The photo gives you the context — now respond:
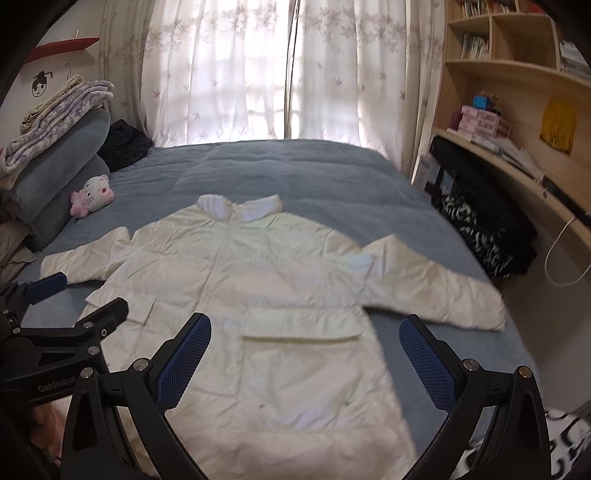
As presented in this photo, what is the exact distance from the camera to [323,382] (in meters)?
0.32

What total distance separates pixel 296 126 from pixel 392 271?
1569 mm

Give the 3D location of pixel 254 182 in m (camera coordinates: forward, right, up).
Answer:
(0.928, -0.197, 0.290)

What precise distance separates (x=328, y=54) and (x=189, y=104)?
121.1 cm

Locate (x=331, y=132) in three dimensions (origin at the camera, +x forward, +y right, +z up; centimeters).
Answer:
(168.1, 24.8, 96.5)

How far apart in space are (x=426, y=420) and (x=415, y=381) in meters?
0.08

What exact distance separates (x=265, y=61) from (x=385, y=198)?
1451 mm

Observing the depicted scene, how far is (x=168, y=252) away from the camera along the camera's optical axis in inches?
20.74

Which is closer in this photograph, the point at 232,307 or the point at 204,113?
the point at 232,307

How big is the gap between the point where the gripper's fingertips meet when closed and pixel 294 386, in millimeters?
254

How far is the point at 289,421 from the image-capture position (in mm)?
262

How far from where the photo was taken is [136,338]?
0.33 metres

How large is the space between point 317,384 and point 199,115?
2048mm

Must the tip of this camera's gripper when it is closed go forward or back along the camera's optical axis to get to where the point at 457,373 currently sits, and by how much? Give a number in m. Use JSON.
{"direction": "back", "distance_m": 0.066}

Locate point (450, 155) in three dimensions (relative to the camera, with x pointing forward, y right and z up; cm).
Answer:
(131.9, 110.6, 70.4)

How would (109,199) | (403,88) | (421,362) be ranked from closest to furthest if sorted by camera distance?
(421,362)
(109,199)
(403,88)

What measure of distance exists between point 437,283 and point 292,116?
1646mm

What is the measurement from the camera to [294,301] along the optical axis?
1.473 ft

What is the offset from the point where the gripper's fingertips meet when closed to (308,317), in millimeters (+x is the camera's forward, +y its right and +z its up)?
(291, 12, -90)

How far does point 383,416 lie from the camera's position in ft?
0.88

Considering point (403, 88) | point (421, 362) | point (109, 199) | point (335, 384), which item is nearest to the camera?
point (421, 362)

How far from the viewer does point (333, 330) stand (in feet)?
1.32

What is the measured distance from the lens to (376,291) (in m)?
0.49

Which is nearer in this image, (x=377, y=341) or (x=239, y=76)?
(x=377, y=341)

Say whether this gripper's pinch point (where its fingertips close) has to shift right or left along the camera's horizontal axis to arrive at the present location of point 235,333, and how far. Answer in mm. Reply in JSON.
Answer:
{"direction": "left", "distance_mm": 120}

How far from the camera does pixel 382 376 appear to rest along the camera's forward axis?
33.1cm
